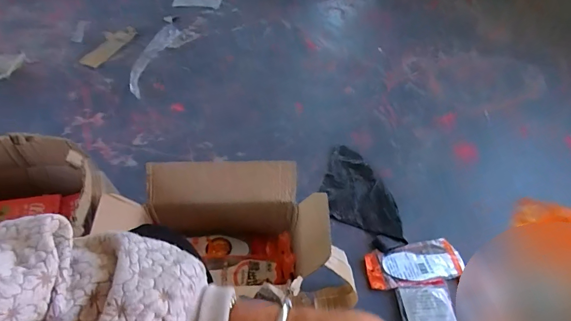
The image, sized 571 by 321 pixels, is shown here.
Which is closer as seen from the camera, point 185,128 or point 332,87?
point 185,128

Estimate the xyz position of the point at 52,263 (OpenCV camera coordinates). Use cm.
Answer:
(-16.3, 7.2, 26.4)

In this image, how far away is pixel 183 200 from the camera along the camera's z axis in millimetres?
688

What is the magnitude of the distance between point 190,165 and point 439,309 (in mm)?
570

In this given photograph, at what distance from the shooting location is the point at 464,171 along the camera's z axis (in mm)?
1012

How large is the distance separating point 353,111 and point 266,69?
1.184 ft

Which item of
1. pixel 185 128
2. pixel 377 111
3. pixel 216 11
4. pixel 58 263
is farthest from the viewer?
pixel 216 11

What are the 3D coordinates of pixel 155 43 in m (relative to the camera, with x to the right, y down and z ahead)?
(-0.440, -0.395, 1.269)

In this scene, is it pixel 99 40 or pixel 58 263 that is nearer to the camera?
pixel 58 263

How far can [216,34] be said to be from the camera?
55.78 inches

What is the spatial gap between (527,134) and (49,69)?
4.837 ft

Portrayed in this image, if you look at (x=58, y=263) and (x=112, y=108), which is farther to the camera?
(x=112, y=108)

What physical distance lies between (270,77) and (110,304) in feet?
3.699

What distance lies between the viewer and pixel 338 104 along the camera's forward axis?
1.219 meters

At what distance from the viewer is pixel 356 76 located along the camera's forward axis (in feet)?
4.359

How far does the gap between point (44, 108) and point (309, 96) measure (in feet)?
2.623

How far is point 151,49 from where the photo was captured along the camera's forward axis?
4.122 ft

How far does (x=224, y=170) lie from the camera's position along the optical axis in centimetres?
68.9

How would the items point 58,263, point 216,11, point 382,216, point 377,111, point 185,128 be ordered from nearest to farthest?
1. point 58,263
2. point 382,216
3. point 185,128
4. point 377,111
5. point 216,11

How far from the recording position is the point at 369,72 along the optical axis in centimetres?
132.8

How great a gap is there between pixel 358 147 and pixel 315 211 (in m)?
0.478

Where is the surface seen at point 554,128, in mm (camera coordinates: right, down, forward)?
(803, -96, 1123)

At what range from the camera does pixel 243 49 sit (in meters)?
1.382
